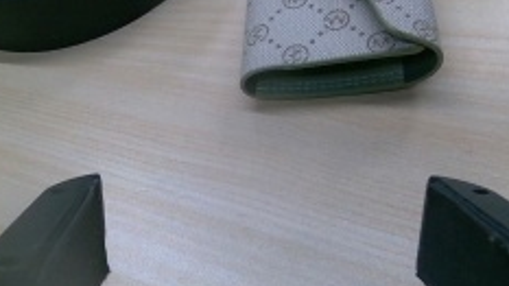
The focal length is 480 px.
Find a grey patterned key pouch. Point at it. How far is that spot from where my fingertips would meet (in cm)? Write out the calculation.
Where the fingertips would meet: at (257, 202), depth ≈ 11.2 cm
Grey patterned key pouch: at (341, 18), depth ≈ 15.7 cm
Forward = object depth − fingertip depth = 15.7 − 11.2 = 4.5 cm
Right of the fingertips ≈ 3.2 cm
Down from the fingertips ≈ -5.8 cm
Distance = √(forward² + right² + down²) = √(4.5² + 3.2² + (-5.8)²) = 8.0 cm
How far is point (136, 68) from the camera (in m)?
0.20
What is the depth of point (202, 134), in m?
0.17
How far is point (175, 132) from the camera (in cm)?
17.6
